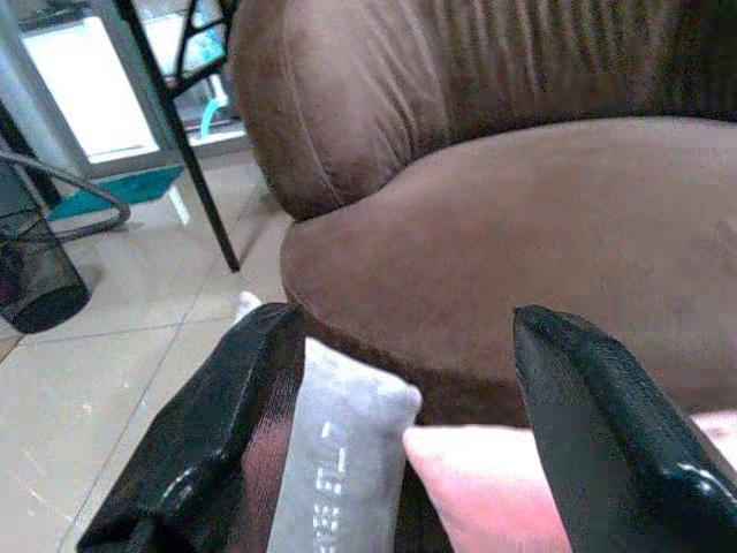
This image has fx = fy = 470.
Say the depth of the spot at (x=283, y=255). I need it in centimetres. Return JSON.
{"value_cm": 61.3}
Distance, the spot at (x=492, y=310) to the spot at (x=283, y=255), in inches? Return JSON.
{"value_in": 12.1}
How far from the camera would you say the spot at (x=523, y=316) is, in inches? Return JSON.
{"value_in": 4.0}
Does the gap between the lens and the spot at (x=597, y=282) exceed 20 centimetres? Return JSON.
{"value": true}
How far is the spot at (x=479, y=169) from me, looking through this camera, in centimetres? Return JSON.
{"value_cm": 59.8}
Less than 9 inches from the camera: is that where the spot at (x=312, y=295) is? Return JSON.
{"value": false}
